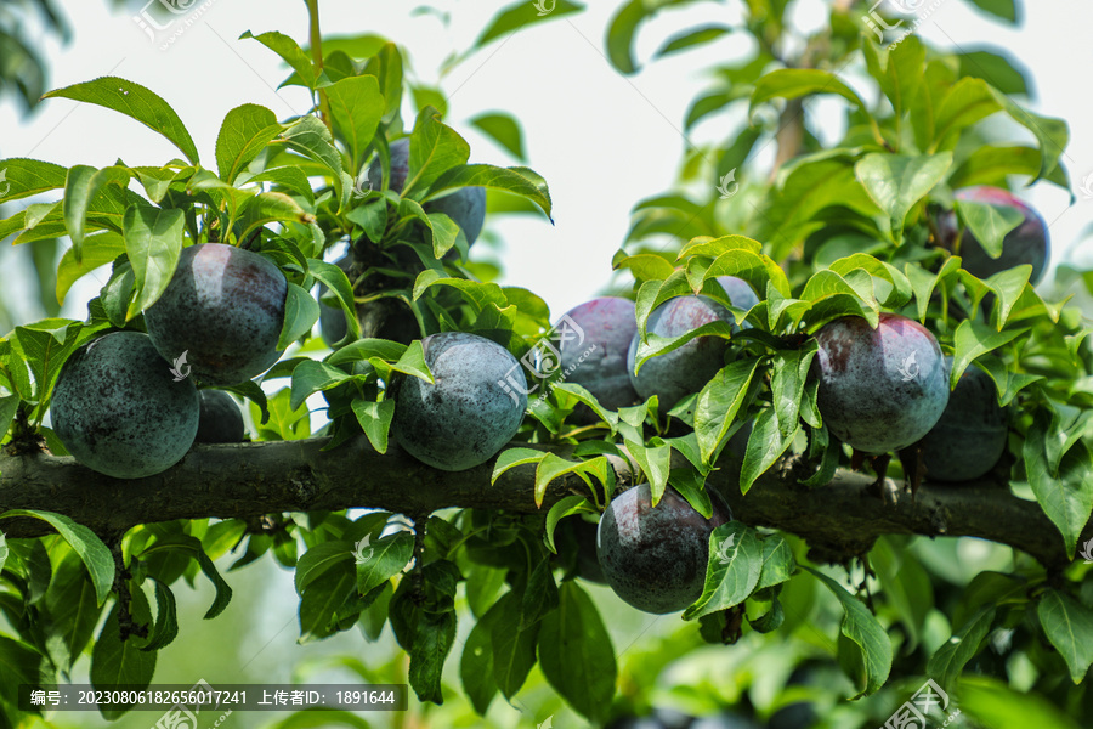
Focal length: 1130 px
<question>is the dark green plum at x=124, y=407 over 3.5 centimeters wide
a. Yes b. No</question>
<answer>a</answer>
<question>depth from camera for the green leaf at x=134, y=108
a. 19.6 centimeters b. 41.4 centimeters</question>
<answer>b</answer>
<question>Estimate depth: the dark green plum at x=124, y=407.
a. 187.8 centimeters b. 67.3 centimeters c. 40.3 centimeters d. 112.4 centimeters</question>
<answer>c</answer>
